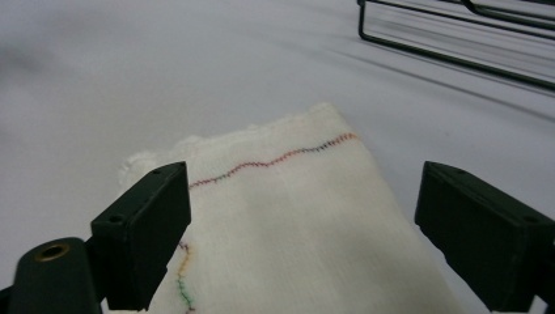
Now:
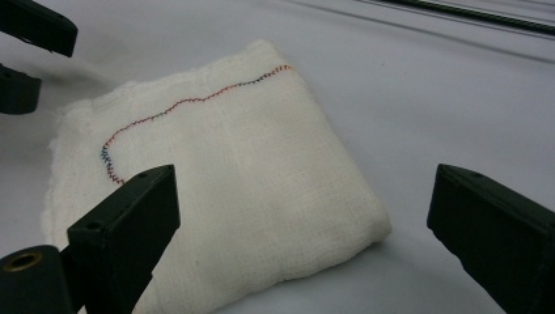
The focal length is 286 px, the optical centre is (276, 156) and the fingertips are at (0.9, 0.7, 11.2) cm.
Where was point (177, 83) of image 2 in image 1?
[239, 142]
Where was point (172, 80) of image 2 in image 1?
[233, 138]
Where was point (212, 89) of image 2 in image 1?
[275, 153]
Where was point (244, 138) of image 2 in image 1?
[308, 212]
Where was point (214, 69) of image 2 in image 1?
[275, 130]
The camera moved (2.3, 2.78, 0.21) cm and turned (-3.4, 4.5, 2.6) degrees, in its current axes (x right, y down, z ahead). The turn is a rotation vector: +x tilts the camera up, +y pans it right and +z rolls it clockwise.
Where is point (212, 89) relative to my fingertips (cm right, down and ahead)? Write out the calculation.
In image 1: (275, 153)
Lens distortion: small
With the camera's turn undone = (275, 153) rotated by (3.4, -4.5, -2.6) degrees = (252, 137)
Disparity in y = 137 - 89 = 48 px
Pixels from centre = 137 - 156 = -19 px
Depth = (focal length * move down - pixels from centre * move ahead) / disparity = (286 * 2.78 - (-19) * 0.21) / 48 = (795.08 - (-3.99)) / 48 = 799.07 / 48 = 16.6 cm
Right of the camera = (x - centre x) * depth / focal length = (212 - 276) * 16.6 / 286 = -3.7 cm
Down from the camera = (y - centre y) * depth / focal length = (89 - 156) * 16.6 / 286 = -3.9 cm
Offset = (right, down, depth) - fingertips = (-3.7, -3.9, 16.6) - (0.9, 0.7, 11.2) = (-4.6, -4.6, 5.4) cm
If I closed now, would that point be between the fingertips? no
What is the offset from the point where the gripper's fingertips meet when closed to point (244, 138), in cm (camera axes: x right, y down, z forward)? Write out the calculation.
In image 1: (308, 212)
Lens distortion: small
With the camera's turn undone = (308, 212) rotated by (3.4, -4.5, -2.6) degrees = (287, 193)
Disparity in y = 193 - 138 = 55 px
Pixels from centre = 193 - 156 = 37 px
Depth = (focal length * move down - pixels from centre * move ahead) / disparity = (286 * 2.78 - 37 * 0.21) / 55 = (795.08 - 7.77) / 55 = 787.31 / 55 = 14.3 cm
Right of the camera = (x - centre x) * depth / focal length = (244 - 276) * 14.3 / 286 = -1.6 cm
Down from the camera = (y - centre y) * depth / focal length = (138 - 156) * 14.3 / 286 = -0.9 cm
Offset = (right, down, depth) - fingertips = (-1.6, -0.9, 14.3) - (0.9, 0.7, 11.2) = (-2.5, -1.6, 3.1) cm
If I closed now, would that point be between the fingertips? no
